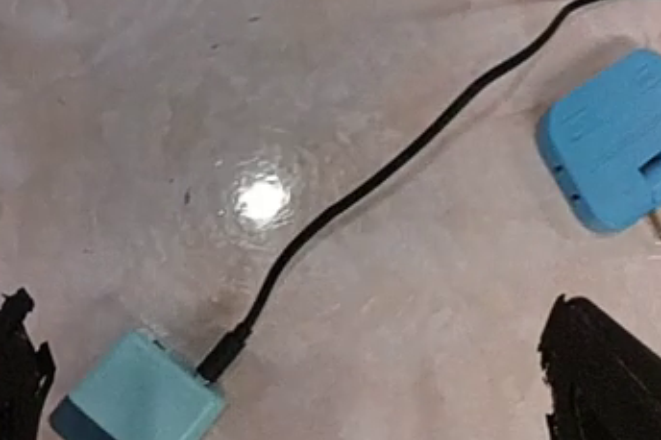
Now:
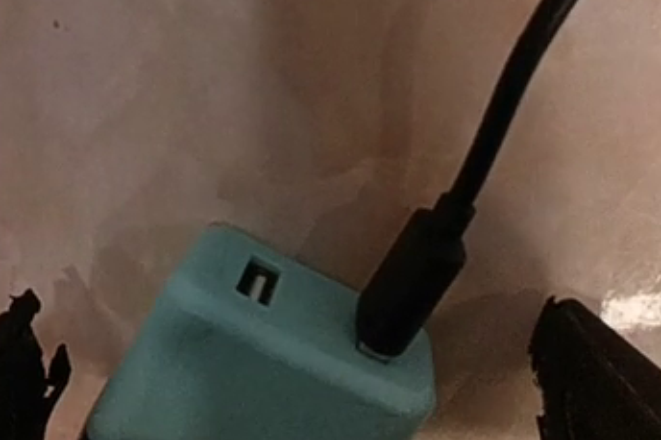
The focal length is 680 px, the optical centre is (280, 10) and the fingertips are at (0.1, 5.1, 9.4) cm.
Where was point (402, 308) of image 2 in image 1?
[216, 367]
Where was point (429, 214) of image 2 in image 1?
[232, 333]
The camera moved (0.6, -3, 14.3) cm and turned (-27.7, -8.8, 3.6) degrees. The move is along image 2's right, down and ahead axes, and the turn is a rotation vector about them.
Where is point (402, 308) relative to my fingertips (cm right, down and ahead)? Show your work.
In image 1: (216, 367)
Lens distortion: too large to triangulate
Estimated depth ≈ 8.3 cm
Right of the camera ≈ 1.6 cm
Down from the camera ≈ 3.9 cm
From the fingertips = (right, down, depth) - fingertips = (1.6, 3.9, 8.3) - (0.1, 5.1, 9.4) = (1.5, -1.2, -1.1) cm
Between the fingers? maybe
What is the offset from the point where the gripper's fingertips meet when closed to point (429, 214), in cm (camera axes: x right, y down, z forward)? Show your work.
In image 1: (232, 333)
Lens distortion: too large to triangulate
Estimated depth ≈ 8.9 cm
Right of the camera ≈ 2.0 cm
Down from the camera ≈ 2.8 cm
From the fingertips = (right, down, depth) - fingertips = (2.0, 2.8, 8.9) - (0.1, 5.1, 9.4) = (1.9, -2.3, -0.5) cm
Between the fingers? no
